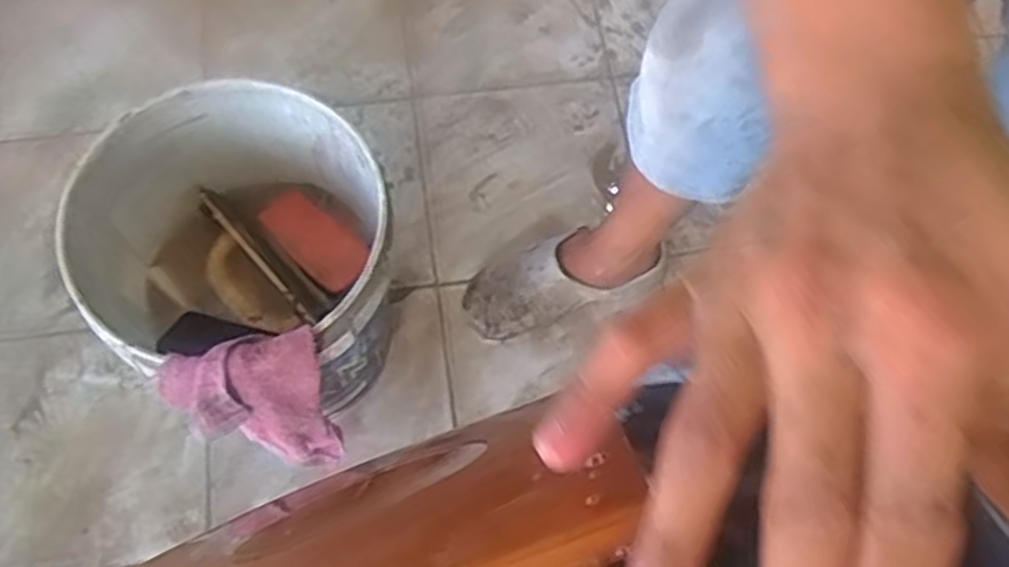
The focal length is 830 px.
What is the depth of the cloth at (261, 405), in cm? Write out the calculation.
Endpoints: (156, 386), (321, 386)
Physical size ≈ 16.6 cm
Size in the image = 321 - 156 = 165 px
Distance = focal length × physical size / size in the image = 830 × 16.6 / 165 = 83.5 cm
